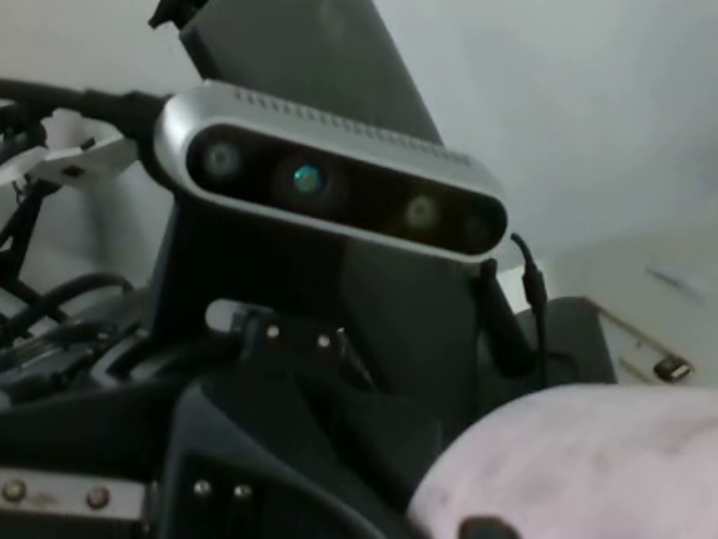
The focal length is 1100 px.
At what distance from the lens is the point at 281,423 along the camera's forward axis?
7.51 inches

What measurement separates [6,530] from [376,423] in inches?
2.74

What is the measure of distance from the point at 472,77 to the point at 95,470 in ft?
3.38

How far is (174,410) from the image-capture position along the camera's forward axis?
0.20m

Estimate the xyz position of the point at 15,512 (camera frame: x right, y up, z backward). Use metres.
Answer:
(-0.062, -0.044, -0.204)

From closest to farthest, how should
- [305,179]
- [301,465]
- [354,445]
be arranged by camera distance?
[301,465] < [354,445] < [305,179]

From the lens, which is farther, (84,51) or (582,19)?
(84,51)

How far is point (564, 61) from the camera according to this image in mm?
1143

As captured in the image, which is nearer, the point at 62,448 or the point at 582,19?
the point at 62,448

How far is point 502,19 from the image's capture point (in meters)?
1.14

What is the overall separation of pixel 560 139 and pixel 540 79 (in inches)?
2.94

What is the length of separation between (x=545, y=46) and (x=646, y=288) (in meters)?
0.31

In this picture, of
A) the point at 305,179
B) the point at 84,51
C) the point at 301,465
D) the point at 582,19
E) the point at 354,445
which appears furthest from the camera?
the point at 84,51

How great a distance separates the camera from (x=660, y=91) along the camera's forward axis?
1.13 meters

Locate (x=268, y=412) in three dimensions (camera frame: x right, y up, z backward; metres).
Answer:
(-0.016, -0.025, -0.194)

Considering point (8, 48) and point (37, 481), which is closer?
point (37, 481)

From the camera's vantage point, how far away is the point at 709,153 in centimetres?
115.3

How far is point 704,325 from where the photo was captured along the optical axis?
87.1cm

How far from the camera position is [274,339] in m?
0.23

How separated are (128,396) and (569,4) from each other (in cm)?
97.3

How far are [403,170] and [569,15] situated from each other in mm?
914

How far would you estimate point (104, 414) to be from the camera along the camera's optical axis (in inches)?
8.21

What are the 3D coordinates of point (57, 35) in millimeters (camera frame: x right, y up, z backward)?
(-377, 293, -1424)
